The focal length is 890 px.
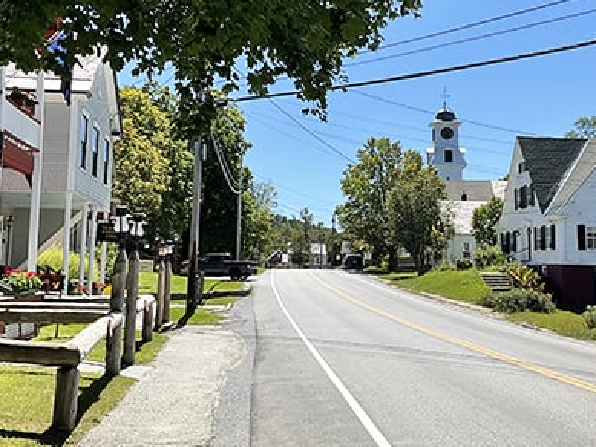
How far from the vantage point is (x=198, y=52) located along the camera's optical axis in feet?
22.5

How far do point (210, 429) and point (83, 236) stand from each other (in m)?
20.3

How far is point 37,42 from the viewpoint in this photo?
6.25 meters

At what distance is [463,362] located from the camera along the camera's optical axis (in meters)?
18.9

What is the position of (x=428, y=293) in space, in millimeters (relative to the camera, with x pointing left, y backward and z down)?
(-8339, -57189, 4440)

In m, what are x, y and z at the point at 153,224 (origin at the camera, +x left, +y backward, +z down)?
(10.40, -65.08, 0.02)

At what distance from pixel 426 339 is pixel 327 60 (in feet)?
58.4

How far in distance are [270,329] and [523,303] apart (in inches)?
769

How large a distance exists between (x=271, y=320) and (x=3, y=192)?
9.75 meters

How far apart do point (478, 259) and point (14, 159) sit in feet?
150

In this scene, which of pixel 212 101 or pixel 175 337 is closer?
pixel 212 101

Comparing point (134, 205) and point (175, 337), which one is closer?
point (175, 337)

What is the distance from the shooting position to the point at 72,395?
34.1ft

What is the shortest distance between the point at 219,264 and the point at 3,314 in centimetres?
5222

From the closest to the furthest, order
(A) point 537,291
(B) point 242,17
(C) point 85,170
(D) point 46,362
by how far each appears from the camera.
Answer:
(B) point 242,17
(D) point 46,362
(C) point 85,170
(A) point 537,291

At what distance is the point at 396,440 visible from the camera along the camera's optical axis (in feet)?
34.2

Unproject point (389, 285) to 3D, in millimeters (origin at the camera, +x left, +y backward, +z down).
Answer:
(-6849, -66563, 4591)

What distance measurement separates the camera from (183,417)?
12.3m

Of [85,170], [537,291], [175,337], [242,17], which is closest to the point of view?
[242,17]

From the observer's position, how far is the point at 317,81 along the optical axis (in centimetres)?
780

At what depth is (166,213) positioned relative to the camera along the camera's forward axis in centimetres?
6556

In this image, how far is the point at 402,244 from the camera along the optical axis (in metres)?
79.1
